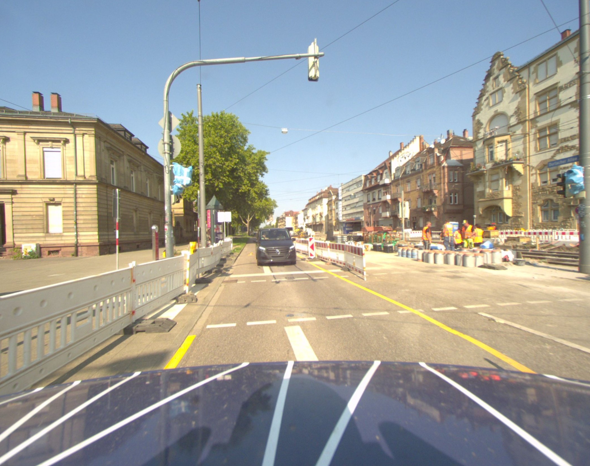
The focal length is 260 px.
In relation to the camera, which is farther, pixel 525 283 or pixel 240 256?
pixel 240 256

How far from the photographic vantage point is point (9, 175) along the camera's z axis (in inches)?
683

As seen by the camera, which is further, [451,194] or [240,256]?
[451,194]

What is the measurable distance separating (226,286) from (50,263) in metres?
14.4

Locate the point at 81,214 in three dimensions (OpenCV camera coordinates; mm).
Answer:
(-15171, -1304, 17928)

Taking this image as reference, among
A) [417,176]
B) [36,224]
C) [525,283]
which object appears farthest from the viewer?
[417,176]

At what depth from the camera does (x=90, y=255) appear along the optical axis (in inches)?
709

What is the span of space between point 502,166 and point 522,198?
160 inches

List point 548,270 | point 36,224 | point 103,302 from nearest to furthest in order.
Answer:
point 103,302 < point 548,270 < point 36,224

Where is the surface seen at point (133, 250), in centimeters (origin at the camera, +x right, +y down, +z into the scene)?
(-1479, 163, 2311)

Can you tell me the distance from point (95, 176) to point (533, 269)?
25.2 m

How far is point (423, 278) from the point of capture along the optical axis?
8.74 meters

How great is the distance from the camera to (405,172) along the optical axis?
50550 millimetres

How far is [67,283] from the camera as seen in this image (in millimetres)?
8604

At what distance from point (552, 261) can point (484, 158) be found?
24442mm

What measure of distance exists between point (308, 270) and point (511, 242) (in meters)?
17.4

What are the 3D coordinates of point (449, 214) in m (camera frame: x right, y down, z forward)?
(24.04, -2.86, 40.03)

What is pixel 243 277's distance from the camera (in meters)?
10.0

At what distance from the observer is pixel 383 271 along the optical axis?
10.2 meters

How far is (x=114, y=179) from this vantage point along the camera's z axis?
2116 centimetres

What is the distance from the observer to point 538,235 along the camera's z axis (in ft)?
70.1

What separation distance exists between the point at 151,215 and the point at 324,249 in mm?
23264

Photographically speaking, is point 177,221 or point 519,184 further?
point 177,221
